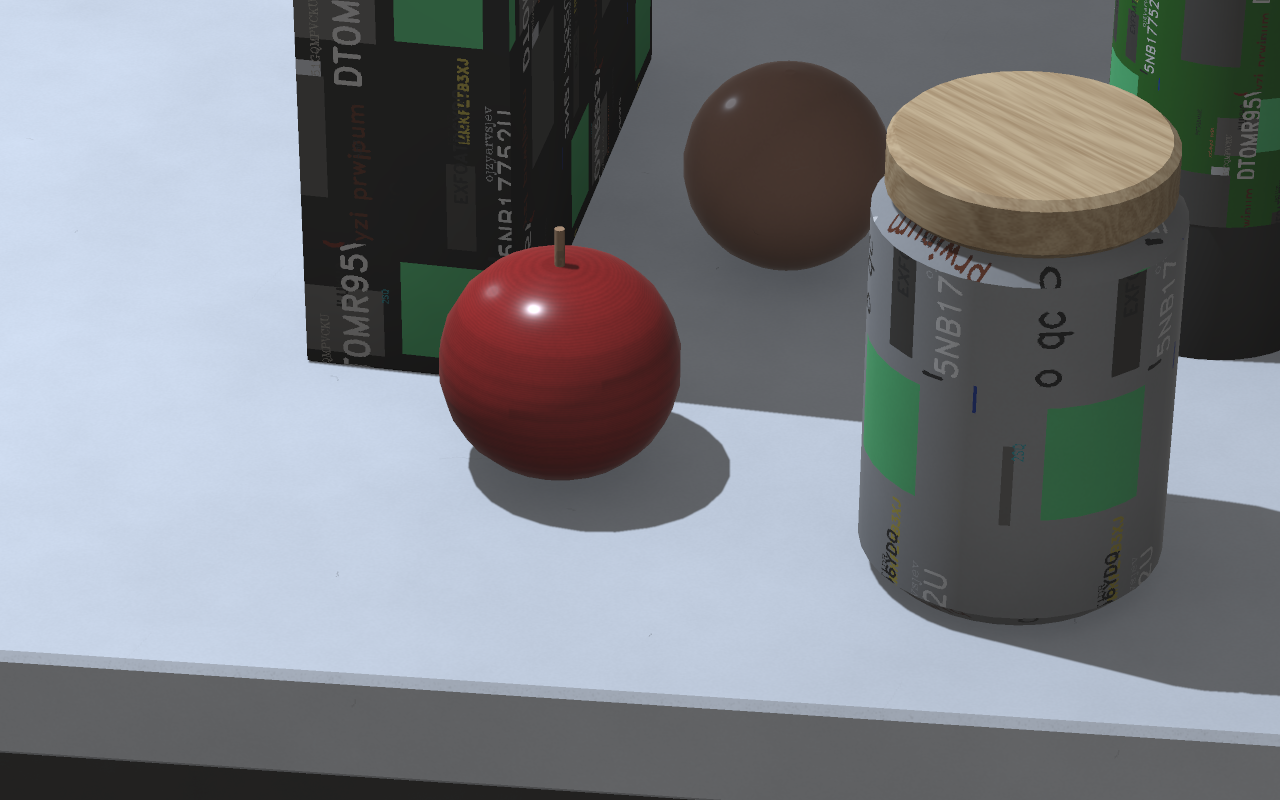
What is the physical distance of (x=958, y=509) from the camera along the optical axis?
3.253 ft

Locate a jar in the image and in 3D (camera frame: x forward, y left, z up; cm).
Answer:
(1022, 346), at (96.4, -8.7, 1.2)

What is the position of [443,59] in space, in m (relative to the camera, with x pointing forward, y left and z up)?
(1.060, 0.049, 0.085)

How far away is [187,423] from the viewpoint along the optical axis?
3.568 ft

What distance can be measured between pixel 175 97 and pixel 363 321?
168 millimetres

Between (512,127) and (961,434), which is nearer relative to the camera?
(961,434)

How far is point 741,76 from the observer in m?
1.140

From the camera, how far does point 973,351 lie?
38.12 inches

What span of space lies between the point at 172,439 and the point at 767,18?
0.959ft

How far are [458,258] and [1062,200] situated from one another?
7.81 inches

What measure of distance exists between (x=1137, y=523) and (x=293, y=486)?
0.213 meters

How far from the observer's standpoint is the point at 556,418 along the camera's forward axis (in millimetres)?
1033

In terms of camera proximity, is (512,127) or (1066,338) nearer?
(1066,338)

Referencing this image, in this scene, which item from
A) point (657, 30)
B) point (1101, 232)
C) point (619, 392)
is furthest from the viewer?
point (657, 30)

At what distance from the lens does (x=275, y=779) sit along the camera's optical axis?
6.401 feet

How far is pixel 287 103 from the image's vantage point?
1241 mm

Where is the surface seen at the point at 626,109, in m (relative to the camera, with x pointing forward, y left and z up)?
(1.232, 0.004, 0.085)

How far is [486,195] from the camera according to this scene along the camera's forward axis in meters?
1.078
